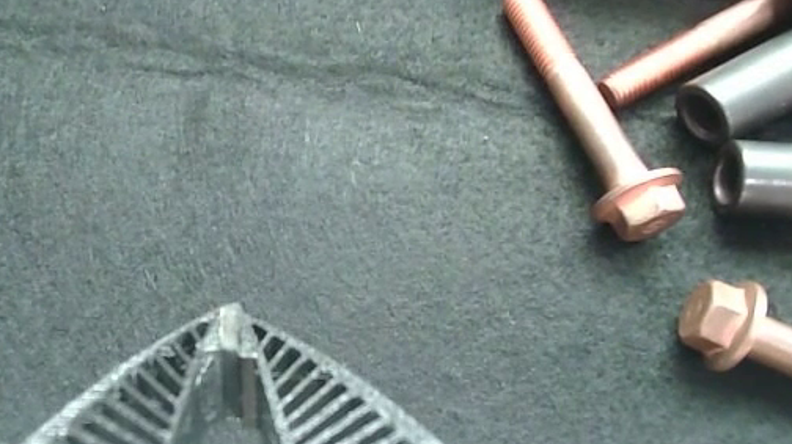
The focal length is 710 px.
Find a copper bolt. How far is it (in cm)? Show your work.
Pixel: (725, 325)
Opposite edges: (743, 358), (754, 282)
Apparent size = √((754 − 743)² + (358 − 282)²) = 77 px
True size ≈ 1.5 cm
Distance = focal length × true size / apparent size = 710 × 1.5 / 77 = 13.8 cm
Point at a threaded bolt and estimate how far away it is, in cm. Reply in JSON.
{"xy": [767, 8], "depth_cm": 16.8}
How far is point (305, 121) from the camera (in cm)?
17.8
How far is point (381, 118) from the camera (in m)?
0.177
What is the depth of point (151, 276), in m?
0.166
